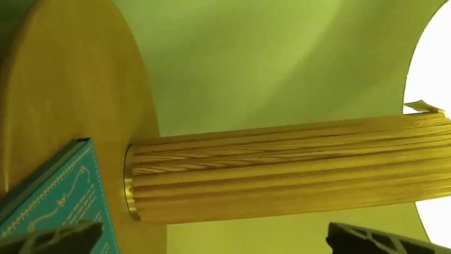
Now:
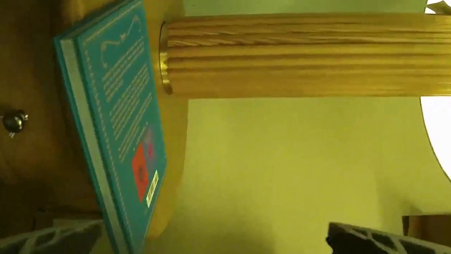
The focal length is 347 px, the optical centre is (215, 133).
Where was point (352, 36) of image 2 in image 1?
[328, 150]
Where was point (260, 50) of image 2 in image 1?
[232, 173]
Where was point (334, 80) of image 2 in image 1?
[315, 198]
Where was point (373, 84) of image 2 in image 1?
[358, 198]
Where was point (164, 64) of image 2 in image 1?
[130, 192]
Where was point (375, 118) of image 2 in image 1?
hidden
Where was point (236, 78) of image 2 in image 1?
[209, 203]
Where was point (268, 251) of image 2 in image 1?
out of view
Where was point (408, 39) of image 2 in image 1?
[389, 148]
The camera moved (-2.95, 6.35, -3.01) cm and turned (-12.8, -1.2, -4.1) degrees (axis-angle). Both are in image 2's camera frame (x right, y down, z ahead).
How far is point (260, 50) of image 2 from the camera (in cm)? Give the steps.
In image 1: (232, 173)
Lens distortion: small
Corrected for the turn = (232, 173) rotated by (12.8, 1.2, 4.1) degrees = (239, 97)
Parallax in y = 97 − 50 = 47 px
Pixels from centre = 97 − 133 = -36 px
Depth = (focal length × move down − pixels from centre × move ahead) / parallax = (347 × 6.35 − (-36) × (-3.01)) / 47 = (2203.45 − 108.36) / 47 = 2095.09 / 47 = 44.6 cm
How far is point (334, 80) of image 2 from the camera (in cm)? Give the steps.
In image 1: (315, 198)
Lens distortion: small
Corrected for the turn = (315, 198) rotated by (12.8, 1.2, 4.1) degrees = (319, 127)
Parallax in y = 127 − 80 = 47 px
Pixels from centre = 127 − 133 = -6 px
Depth = (focal length × move down − pixels from centre × move ahead) / parallax = (347 × 6.35 − (-6) × (-3.01)) / 47 = (2203.45 − 18.06) / 47 = 2185.39 / 47 = 46.5 cm
